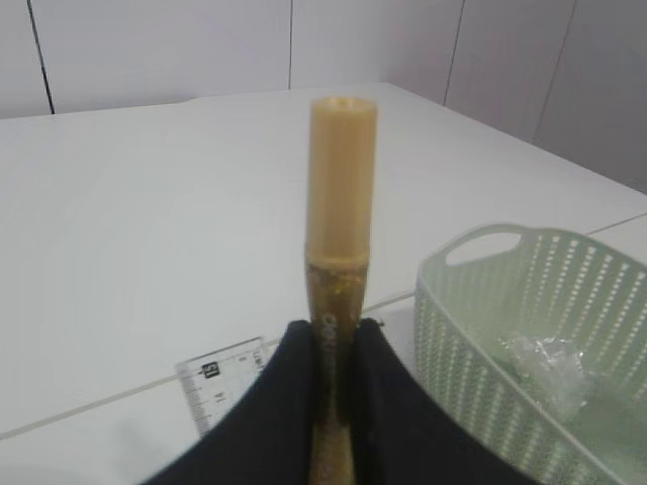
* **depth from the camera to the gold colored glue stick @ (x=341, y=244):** 10 cm
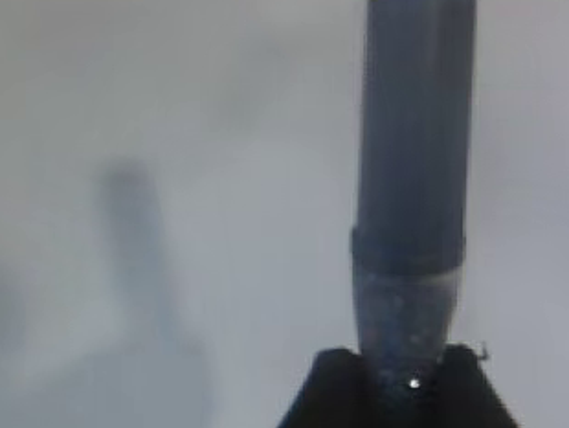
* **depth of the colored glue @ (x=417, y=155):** 10 cm
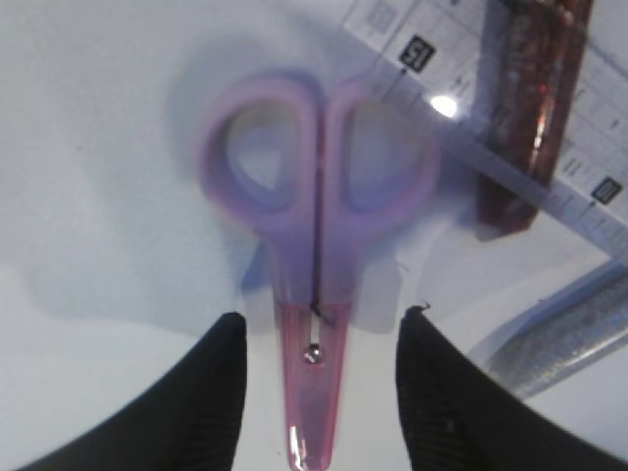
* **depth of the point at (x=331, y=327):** 13 cm
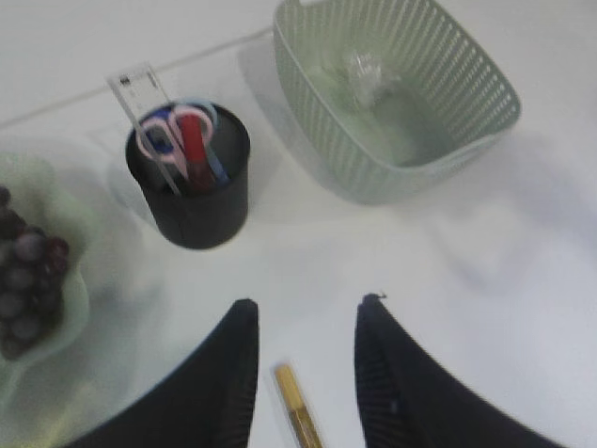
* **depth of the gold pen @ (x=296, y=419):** 33 cm
